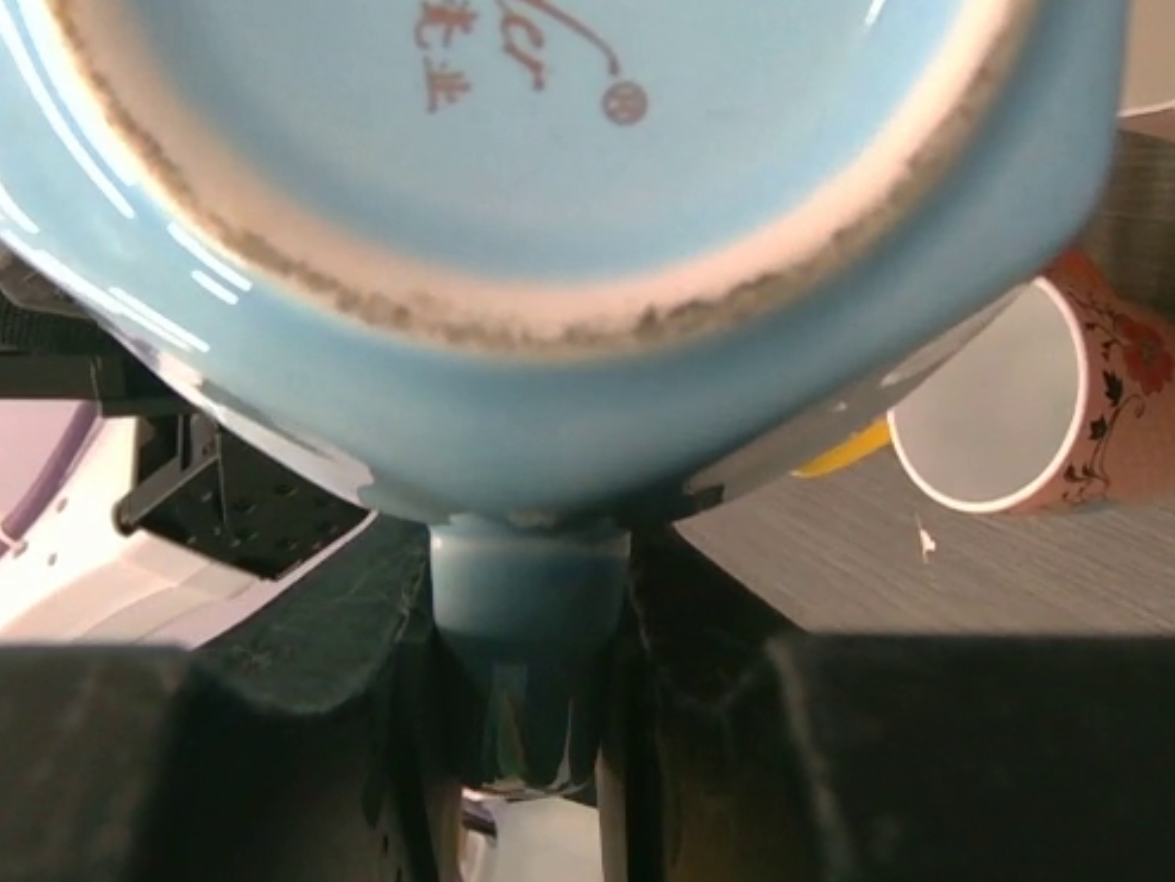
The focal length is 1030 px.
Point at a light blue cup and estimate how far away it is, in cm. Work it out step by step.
Pixel: (531, 101)
Opposite edges: (53, 276), (1026, 276)
Apparent size = 1026 - 53 = 973 px
True size ≈ 6.5 cm
Depth = focal length * true size / apparent size = 1030 * 6.5 / 973 = 6.9 cm
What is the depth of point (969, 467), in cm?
34.6
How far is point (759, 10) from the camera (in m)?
0.067
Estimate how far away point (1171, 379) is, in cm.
31.6
